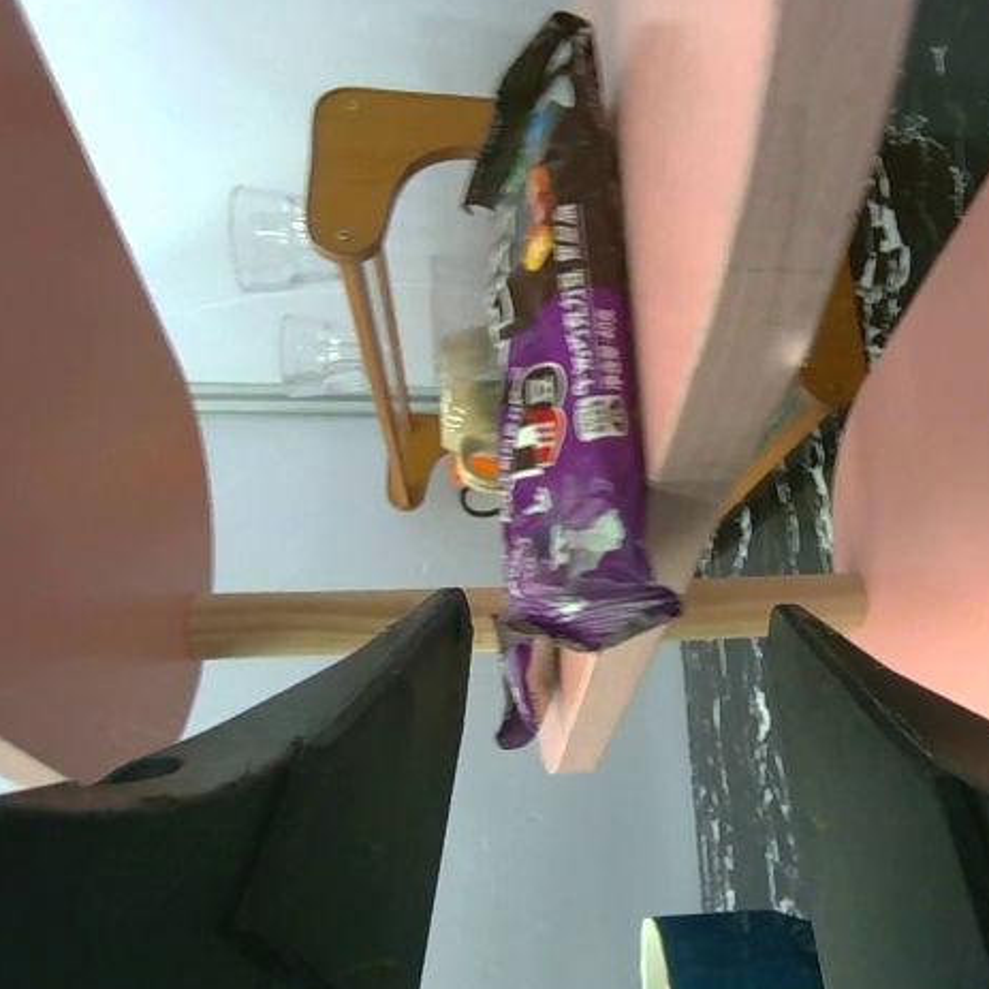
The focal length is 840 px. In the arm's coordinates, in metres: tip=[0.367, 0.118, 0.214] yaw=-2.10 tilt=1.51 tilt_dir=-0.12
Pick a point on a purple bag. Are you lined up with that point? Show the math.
Purple bag: pixel (564, 458)
Going straight down, the gripper lands at: (609, 618)
Error right in the image ~ 0.008 m, after correcting for the viewing angle (in raw pixels, the point is left of the landing spot)
Error up in the image ~ 0.026 m
Image right, in the arm's axes = (cos(yaw), sin(yaw)) = (cos(-2.10), sin(-2.10)) = (-0.505, -0.863)
Image up, in the arm's axes = (-sin(yaw), cos(yaw)) = (0.863, -0.505)
Move = error right * image right + error up * image up = 0.008 * (-0.505, -0.863) + 0.026 * (0.863, -0.505) = (0.018, -0.020) m
Goal = tip + move = (0.367, 0.118) + (0.018, -0.020) = (0.385, 0.098) m
Length of the move = sqrt(0.018**2 + (-0.020)**2) = 0.027 m
Lined up (within 0.02 m)? 0.027 >= 0.02, so no
